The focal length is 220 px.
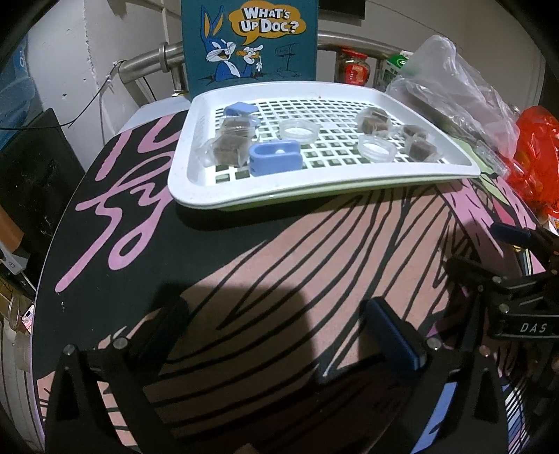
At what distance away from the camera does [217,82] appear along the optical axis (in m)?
0.326

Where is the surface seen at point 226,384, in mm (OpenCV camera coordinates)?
(-26, 75, 88)

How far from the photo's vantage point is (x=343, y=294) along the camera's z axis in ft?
0.387

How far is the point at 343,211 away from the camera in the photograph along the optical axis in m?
0.156

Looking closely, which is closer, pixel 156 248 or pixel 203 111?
pixel 156 248

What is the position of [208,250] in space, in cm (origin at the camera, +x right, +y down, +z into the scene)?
(-4.5, 1.0, 13.6)

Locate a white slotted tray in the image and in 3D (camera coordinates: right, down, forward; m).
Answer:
(196, 185), at (-0.049, -0.030, 0.121)

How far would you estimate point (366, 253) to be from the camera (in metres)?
0.134

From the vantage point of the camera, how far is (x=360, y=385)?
85 millimetres

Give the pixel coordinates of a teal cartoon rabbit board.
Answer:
(248, 42)

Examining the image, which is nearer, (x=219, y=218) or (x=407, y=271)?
(x=407, y=271)

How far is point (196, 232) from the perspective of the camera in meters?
0.145

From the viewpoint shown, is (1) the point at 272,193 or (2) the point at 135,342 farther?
(1) the point at 272,193

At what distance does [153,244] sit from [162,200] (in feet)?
0.149

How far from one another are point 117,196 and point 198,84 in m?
0.292

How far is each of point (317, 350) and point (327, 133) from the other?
0.207 metres

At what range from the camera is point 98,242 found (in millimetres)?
137

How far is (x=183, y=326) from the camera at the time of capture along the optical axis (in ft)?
0.332

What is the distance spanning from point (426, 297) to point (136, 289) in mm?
191
